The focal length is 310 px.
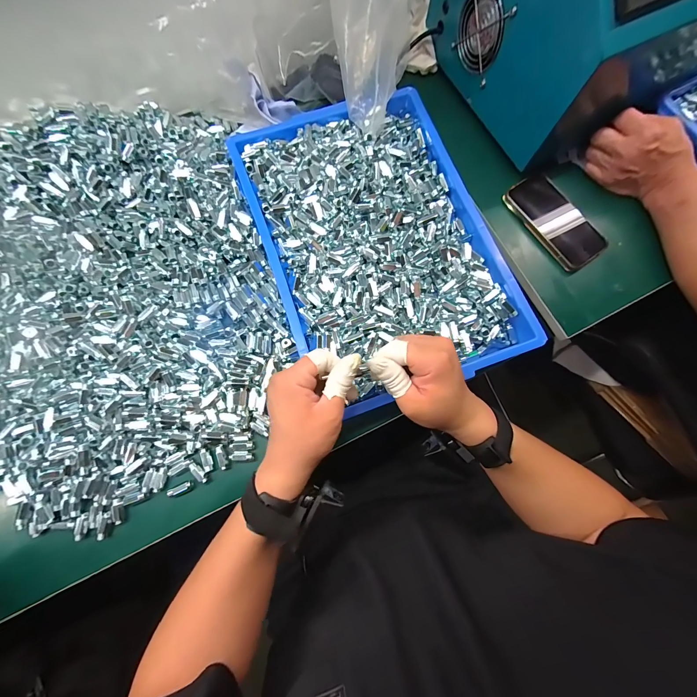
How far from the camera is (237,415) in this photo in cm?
38.0

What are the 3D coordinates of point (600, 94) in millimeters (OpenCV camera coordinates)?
(358, -361, 442)

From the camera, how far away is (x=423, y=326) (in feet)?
1.307

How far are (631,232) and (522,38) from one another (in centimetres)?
30.7

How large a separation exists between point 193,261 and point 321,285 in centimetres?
18.1

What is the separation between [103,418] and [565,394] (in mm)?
1257

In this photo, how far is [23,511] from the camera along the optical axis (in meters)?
0.350

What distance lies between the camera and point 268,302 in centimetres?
42.4

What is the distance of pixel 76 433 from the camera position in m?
0.354

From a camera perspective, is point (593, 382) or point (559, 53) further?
point (593, 382)

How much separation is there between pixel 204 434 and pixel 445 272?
36.7 centimetres

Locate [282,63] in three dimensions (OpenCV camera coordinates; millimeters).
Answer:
(-95, -408, 446)

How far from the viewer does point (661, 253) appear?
1.497 feet

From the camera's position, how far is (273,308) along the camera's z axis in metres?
0.424

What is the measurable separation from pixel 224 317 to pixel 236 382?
0.320 feet

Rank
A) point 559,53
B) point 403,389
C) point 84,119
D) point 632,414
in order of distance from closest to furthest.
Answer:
point 403,389 < point 559,53 < point 84,119 < point 632,414

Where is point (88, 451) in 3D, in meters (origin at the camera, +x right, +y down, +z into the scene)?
(-0.297, 0.118, 0.355)

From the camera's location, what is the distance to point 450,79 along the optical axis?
514mm

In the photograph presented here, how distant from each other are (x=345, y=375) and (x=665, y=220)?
0.528 m

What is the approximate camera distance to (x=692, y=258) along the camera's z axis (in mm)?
415

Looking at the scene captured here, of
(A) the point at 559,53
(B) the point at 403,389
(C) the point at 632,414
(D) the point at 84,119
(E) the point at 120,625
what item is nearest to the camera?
(B) the point at 403,389

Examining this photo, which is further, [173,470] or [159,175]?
[159,175]

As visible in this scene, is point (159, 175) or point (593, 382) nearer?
point (159, 175)
